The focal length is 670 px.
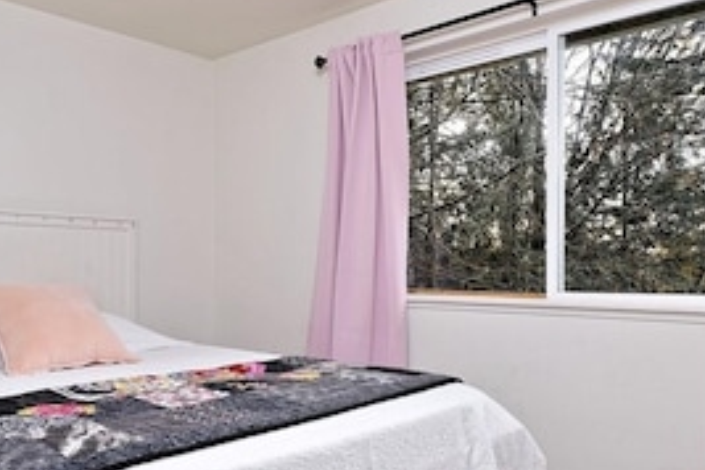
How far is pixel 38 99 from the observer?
3.16m

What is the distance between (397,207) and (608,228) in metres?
0.85

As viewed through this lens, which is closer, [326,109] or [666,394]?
[666,394]

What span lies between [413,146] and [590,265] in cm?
99

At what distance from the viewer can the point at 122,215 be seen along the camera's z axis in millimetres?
3558

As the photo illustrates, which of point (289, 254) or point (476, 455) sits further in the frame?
point (289, 254)

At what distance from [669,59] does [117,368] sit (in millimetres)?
2385

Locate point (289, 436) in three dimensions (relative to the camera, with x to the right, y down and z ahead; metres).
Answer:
(-0.16, 0.48, 1.57)

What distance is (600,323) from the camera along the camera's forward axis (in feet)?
9.29

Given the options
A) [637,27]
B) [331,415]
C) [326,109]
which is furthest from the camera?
[326,109]

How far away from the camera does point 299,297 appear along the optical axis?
12.0 ft

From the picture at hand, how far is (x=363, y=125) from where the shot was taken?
10.9 feet

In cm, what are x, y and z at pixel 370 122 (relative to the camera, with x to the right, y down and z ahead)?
(4, -52, 329)

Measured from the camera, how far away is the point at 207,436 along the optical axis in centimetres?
143

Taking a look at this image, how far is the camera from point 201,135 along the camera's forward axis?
4075mm

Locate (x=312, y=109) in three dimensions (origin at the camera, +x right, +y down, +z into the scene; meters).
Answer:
(-0.26, -0.67, 3.66)

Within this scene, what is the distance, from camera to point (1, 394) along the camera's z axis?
1796mm

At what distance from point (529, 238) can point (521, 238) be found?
0.03 metres

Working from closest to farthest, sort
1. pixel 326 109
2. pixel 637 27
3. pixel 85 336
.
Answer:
pixel 85 336
pixel 637 27
pixel 326 109

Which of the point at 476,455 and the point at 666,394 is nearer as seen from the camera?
the point at 476,455

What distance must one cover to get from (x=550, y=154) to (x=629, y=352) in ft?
2.83

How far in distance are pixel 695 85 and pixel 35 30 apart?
9.43ft

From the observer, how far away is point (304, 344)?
3.61m
